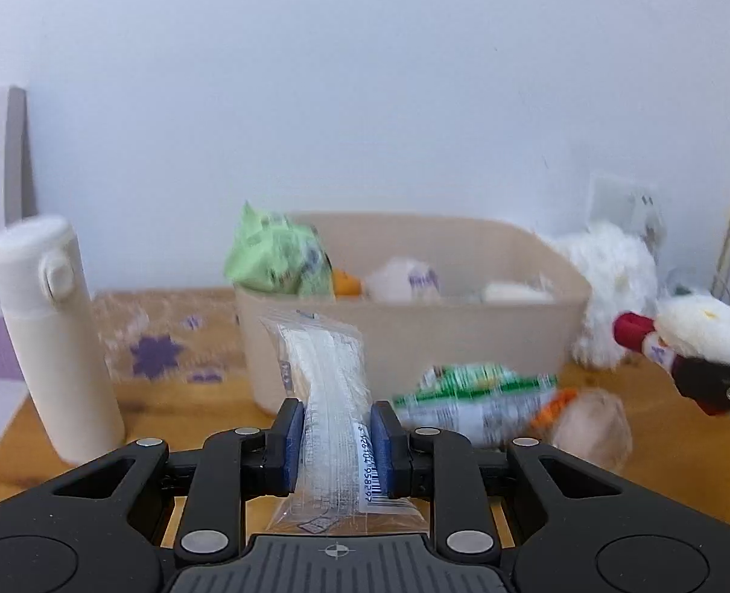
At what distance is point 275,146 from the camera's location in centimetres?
50.4

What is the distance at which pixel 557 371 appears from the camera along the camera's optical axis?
0.361m

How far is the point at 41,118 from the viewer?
428 mm

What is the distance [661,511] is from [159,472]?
99 mm

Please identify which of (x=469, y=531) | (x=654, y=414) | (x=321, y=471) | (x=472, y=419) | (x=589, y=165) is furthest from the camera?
(x=589, y=165)

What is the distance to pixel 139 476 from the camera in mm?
75

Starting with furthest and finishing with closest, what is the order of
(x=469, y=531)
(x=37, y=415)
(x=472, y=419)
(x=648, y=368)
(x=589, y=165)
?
(x=589, y=165)
(x=648, y=368)
(x=37, y=415)
(x=472, y=419)
(x=469, y=531)

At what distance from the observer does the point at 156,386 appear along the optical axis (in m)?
0.375

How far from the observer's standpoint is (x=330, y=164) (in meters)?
0.525

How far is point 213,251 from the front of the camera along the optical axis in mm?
549

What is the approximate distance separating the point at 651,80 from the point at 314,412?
2.286 feet

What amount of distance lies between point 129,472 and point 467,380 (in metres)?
0.238

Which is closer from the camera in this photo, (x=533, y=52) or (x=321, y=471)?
(x=321, y=471)

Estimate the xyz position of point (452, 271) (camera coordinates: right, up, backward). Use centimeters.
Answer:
(9.9, 2.9, -50.4)

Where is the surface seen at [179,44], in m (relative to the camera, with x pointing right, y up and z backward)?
(-0.210, 0.294, -0.430)

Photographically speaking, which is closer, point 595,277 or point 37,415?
point 37,415

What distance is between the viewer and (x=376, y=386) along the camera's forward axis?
0.332 meters

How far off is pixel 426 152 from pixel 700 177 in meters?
0.520

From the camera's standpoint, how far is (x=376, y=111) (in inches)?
19.83

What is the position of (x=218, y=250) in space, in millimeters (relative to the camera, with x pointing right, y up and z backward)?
(-187, 60, -549)

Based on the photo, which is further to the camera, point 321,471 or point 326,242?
point 326,242

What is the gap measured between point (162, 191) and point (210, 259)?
10.8cm

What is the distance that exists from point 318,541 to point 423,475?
0.043 meters
